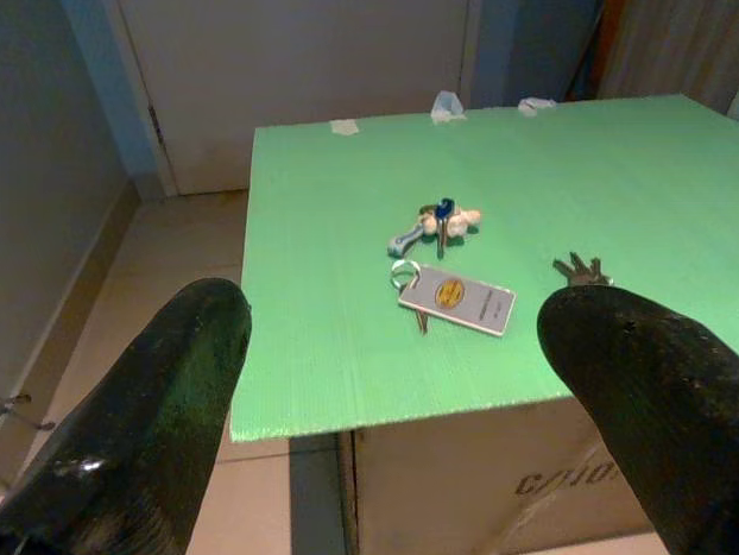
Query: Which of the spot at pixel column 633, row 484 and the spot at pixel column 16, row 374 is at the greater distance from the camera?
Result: spot at pixel column 16, row 374
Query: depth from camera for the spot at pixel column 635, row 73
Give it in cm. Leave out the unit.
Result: 98.1
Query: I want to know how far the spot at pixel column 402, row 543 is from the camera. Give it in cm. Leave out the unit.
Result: 55.5
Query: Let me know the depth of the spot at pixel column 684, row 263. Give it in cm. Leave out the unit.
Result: 40.1
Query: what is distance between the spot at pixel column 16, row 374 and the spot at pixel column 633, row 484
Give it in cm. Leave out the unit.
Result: 102.1
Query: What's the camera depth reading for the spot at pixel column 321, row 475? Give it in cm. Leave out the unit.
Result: 81.0
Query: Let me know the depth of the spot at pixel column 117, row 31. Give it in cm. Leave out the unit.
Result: 114.0
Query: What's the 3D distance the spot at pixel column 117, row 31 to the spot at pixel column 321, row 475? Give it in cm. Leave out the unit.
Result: 111.0
